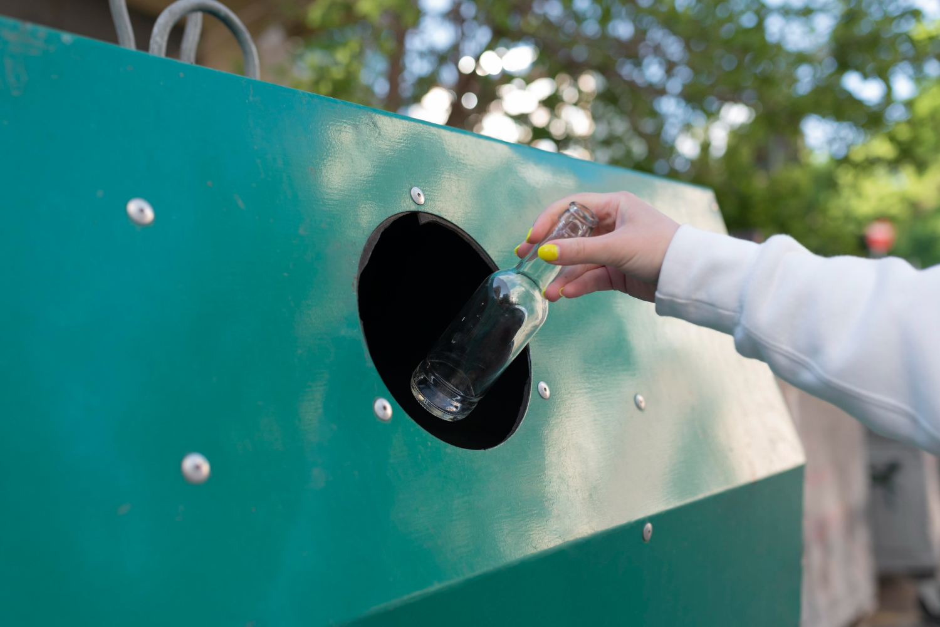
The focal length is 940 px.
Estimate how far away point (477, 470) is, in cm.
57.1
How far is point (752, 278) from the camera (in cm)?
52.9
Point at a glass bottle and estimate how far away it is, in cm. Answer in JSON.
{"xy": [492, 328], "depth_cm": 63.5}
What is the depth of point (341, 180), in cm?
57.9
